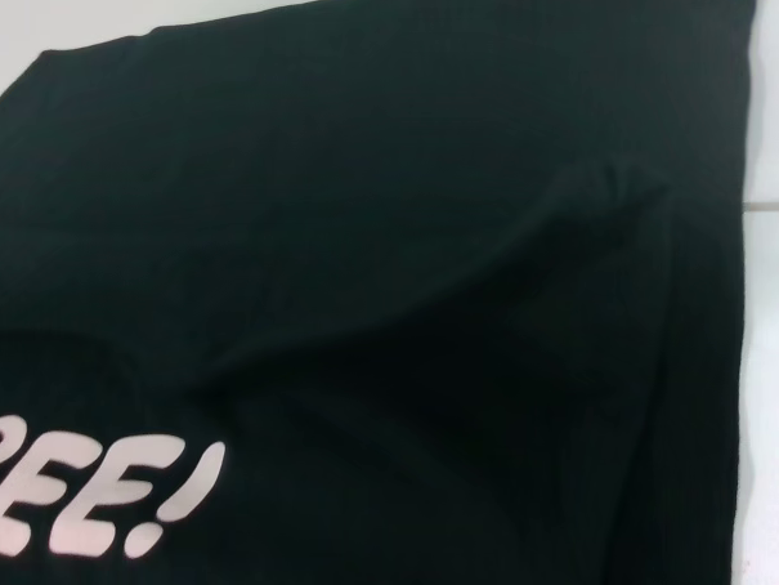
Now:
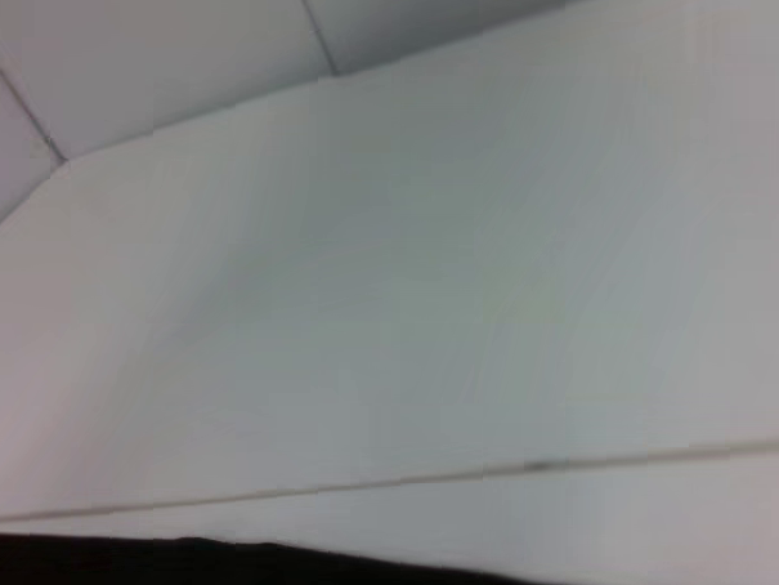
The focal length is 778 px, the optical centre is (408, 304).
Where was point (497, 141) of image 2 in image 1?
out of view
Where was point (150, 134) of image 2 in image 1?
out of view
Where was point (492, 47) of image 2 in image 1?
out of view
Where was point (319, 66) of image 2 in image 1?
out of view
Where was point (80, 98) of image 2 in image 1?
out of view
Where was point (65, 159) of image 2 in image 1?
out of view
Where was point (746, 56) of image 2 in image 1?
out of view
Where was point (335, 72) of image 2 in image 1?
out of view
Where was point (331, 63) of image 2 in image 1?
out of view
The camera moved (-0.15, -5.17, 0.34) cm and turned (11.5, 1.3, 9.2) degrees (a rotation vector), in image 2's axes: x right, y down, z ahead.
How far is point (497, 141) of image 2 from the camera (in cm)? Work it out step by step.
Match in image 1: out of view, so can't triangulate
Depth by eye ~ 59.2 cm
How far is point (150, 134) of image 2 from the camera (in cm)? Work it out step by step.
Match in image 1: out of view, so can't triangulate
Depth by eye ~ 97.8 cm
